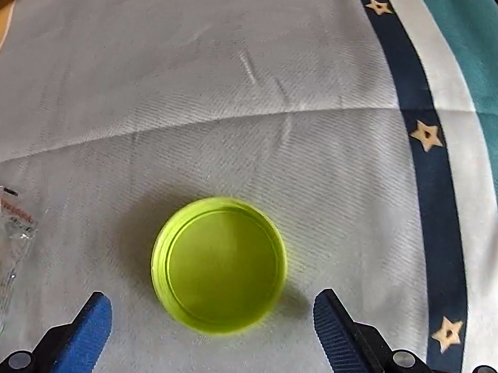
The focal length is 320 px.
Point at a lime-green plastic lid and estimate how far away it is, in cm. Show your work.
Location: (218, 266)
Edges: (219, 196), (219, 335)
Apparent size = 335 - 196 = 139 px
True size ≈ 5.8 cm
Depth = focal length * true size / apparent size = 320 * 5.8 / 139 = 13.4 cm
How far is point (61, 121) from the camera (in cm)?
18.1
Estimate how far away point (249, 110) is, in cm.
14.9
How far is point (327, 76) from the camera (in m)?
0.143
